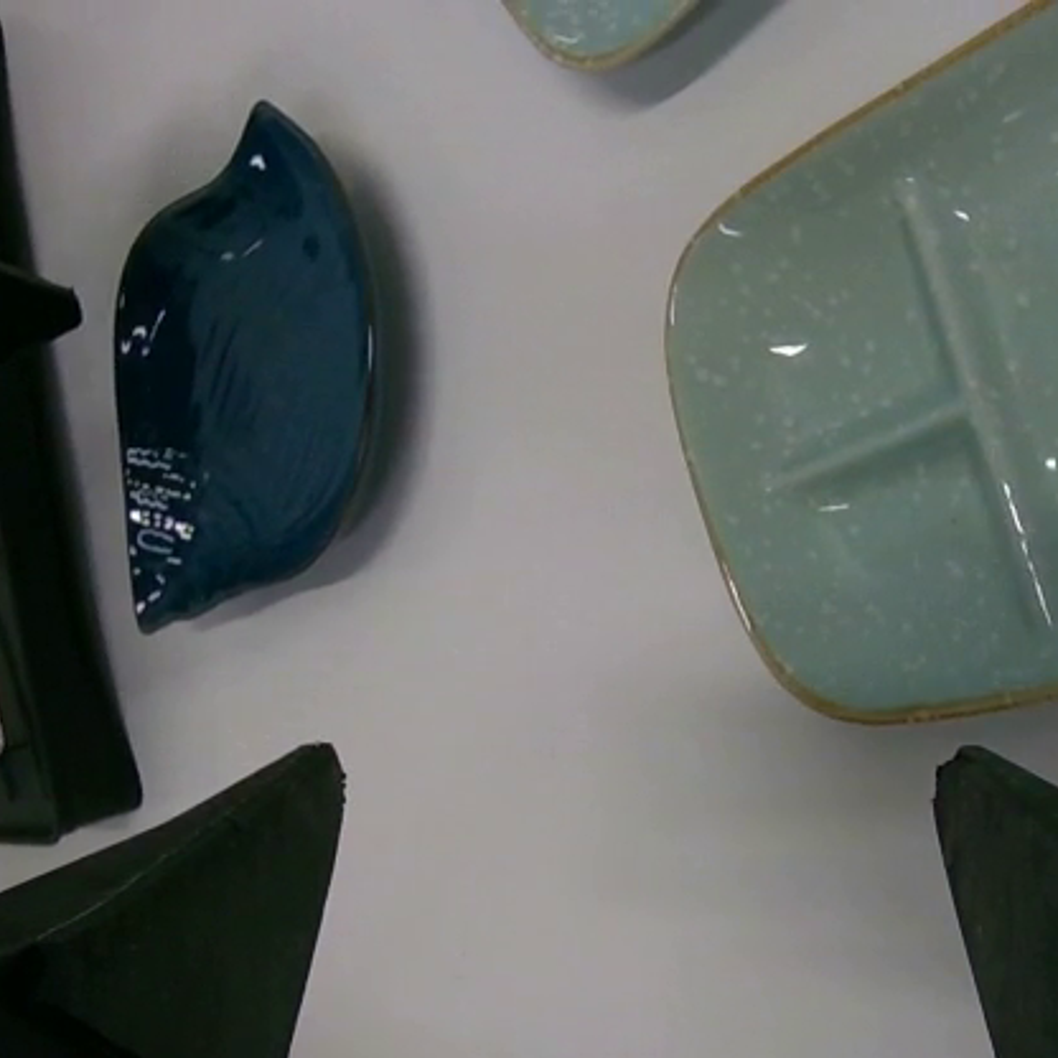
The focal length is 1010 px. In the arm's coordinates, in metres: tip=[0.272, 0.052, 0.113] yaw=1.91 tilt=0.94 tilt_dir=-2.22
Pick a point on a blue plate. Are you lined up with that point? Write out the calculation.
Blue plate: pixel (245, 357)
Where the gripper would land, going straight down: (919, 672)
Offset right in the picture: about -0.272 m
Offset up in the picture: about 0.098 m
Picture right, in the arm's axes = (cos(yaw), sin(yaw)) = (cos(1.91), sin(1.91)) = (-0.333, 0.943)
Picture up, in the arm's axes = (-sin(yaw), cos(yaw)) = (-0.943, -0.333)
Move = offset right * picture right + offset up * picture up = -0.272 * (-0.333, 0.943) + 0.098 * (-0.943, -0.333) = (-0.002, -0.289) m
Target = tip + move = (0.272, 0.052) + (-0.002, -0.289) = (0.270, -0.237) m
Length of the move = sqrt((-0.002)^2 + (-0.289)^2) = 0.289 m
Lined up (within 0.02 m)? 0.289 >= 0.02, so no
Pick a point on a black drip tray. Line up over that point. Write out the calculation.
Black drip tray: pixel (41, 639)
Where the gripper would land, going straight down: (919, 672)
Offset right in the picture: about -0.435 m
Offset up in the picture: about -0.021 m (measured parallel to the ground, though from here the point appears above the landing spot)
Picture right, in the arm's axes = (cos(yaw), sin(yaw)) = (cos(1.91), sin(1.91)) = (-0.333, 0.943)
Picture up, in the arm's axes = (-sin(yaw), cos(yaw)) = (-0.943, -0.333)
Move = offset right * picture right + offset up * picture up = -0.435 * (-0.333, 0.943) + (-0.021) * (-0.943, -0.333) = (0.165, -0.403) m
Target = tip + move = (0.272, 0.052) + (0.165, -0.403) = (0.437, -0.351) m
Length of the move = sqrt(0.165^2 + (-0.403)^2) = 0.435 m
Lined up before moving (within 0.02 m)? 0.435 >= 0.02, so no
